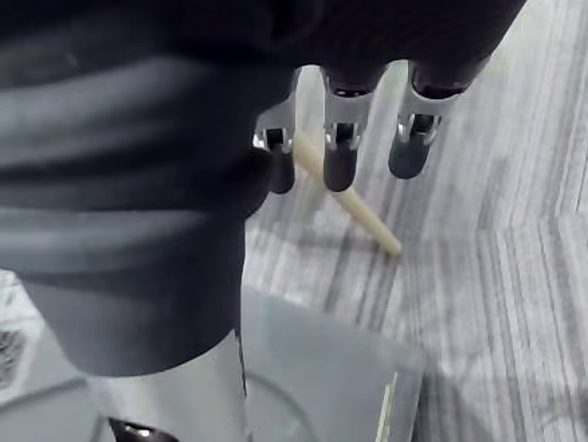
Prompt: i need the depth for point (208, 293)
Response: About 0.056 metres

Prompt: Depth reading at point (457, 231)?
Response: About 0.607 metres

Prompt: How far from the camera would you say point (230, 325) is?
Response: About 0.062 metres

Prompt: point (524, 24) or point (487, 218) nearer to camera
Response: Point (487, 218)

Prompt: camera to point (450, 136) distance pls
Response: About 0.671 metres

